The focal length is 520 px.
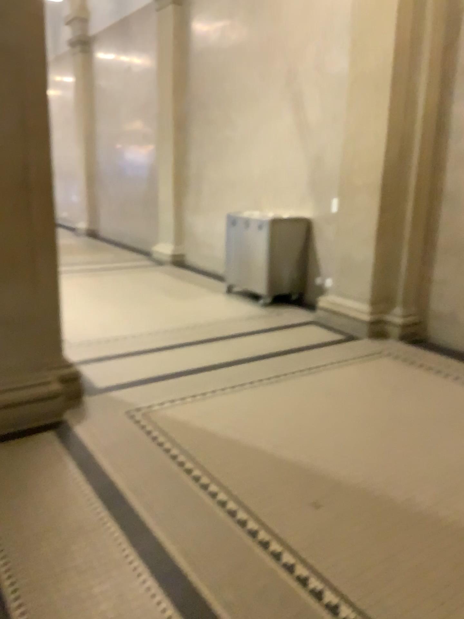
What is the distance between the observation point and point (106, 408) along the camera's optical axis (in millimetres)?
3311

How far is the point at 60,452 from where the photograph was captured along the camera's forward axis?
280cm

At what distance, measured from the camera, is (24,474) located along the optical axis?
260cm

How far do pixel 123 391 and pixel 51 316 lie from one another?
0.74 m

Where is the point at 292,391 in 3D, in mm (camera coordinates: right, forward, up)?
(425, 3619, -616)

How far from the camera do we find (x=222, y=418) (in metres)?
3.19

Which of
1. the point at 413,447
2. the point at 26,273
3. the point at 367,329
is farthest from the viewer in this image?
the point at 367,329

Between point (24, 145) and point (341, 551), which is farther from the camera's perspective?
point (24, 145)

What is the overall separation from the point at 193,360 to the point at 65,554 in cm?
222

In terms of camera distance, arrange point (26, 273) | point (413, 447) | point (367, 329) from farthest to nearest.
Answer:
point (367, 329), point (26, 273), point (413, 447)

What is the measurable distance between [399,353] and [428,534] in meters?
2.36

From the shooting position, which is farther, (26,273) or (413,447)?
(26,273)

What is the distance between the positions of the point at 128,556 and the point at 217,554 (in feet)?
1.15

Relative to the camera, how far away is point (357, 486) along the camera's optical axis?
99.2 inches

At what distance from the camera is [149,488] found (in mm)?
2479

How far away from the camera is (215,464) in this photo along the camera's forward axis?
8.82ft

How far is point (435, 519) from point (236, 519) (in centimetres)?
86

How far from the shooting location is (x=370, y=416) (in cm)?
326

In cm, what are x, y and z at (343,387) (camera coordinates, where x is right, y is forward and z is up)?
(80, 371, -60)

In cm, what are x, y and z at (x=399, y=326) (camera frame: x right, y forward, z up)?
(153, 476, -22)

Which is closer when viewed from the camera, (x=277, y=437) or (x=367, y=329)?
(x=277, y=437)

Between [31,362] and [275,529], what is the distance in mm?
1785

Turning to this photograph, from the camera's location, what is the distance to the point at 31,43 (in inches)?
117
